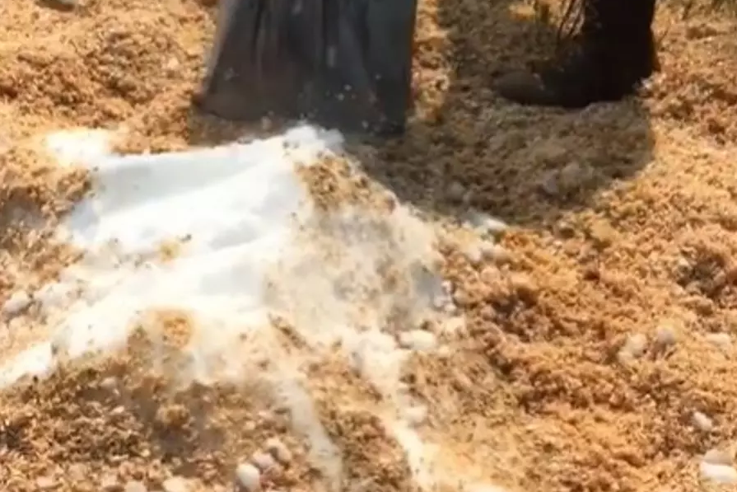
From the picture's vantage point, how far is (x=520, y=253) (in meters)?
2.77

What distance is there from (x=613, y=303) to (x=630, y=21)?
0.64m

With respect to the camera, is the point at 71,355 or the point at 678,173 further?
the point at 678,173

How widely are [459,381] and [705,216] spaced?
2.12ft

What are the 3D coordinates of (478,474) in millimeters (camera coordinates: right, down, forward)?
(153, 319, 2383)

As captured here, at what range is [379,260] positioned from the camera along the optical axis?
2.62 meters

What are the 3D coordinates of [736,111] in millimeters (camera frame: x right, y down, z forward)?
(701, -255, 3238)

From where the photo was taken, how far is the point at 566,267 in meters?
2.78

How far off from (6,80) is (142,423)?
0.95m

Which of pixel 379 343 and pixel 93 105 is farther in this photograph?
pixel 93 105

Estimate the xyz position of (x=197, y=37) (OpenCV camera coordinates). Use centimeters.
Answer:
(-33, -40, 326)

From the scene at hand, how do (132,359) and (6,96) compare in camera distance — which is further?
(6,96)

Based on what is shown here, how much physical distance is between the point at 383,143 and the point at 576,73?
1.48ft

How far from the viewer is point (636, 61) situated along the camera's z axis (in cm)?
321

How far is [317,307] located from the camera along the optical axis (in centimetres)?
250

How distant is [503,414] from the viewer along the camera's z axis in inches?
98.9

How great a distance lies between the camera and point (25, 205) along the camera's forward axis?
2727mm

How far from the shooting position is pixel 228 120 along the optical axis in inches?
117

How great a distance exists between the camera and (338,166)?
8.94 feet

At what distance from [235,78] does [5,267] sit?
0.57 m

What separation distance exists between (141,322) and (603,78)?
3.88 feet
